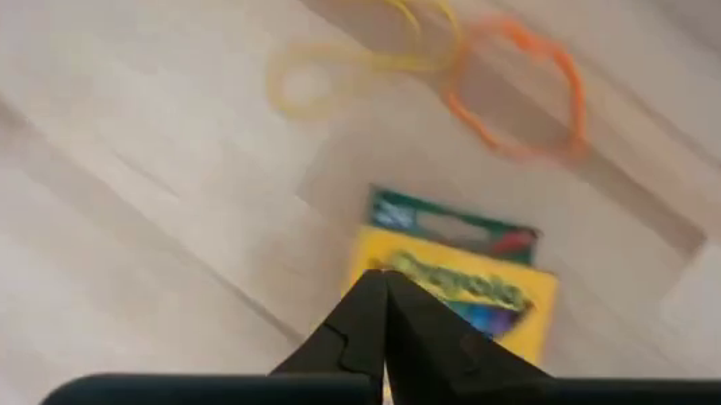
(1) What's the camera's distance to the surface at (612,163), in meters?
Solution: The depth is 0.185 meters.
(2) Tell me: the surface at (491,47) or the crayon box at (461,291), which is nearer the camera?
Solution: It's the crayon box at (461,291).
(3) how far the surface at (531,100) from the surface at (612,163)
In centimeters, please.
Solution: Close to 4.3 centimeters.
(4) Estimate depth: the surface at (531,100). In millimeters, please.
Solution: The camera is 185 millimeters from the surface at (531,100).
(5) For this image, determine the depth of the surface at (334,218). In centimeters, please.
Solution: Maybe 18.2 centimeters.
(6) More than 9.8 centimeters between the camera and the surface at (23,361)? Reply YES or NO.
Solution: YES
